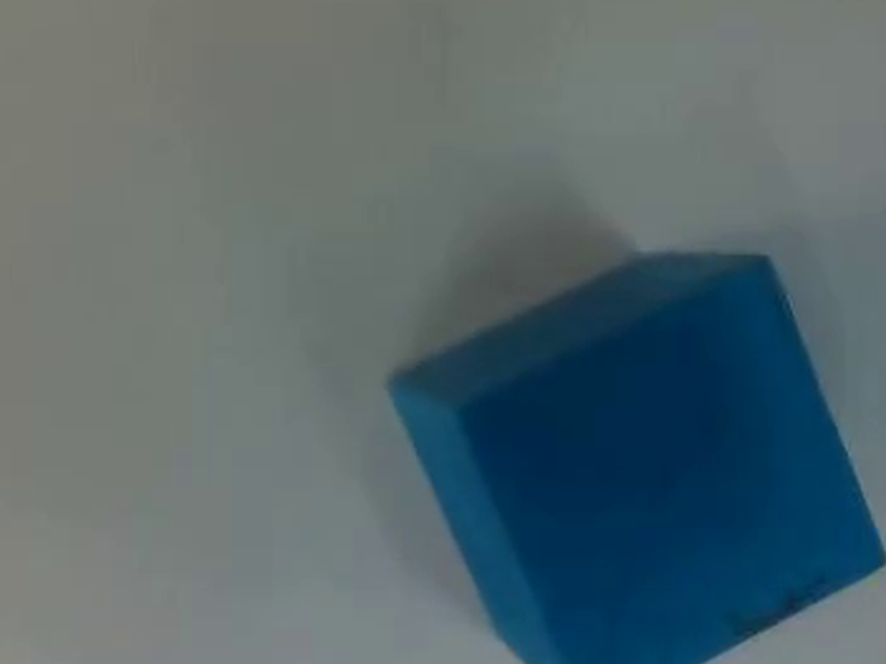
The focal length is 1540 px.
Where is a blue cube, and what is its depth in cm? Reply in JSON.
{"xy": [639, 468], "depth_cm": 21.2}
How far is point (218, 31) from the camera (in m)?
0.242
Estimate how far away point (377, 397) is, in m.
0.252
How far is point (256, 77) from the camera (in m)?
0.244
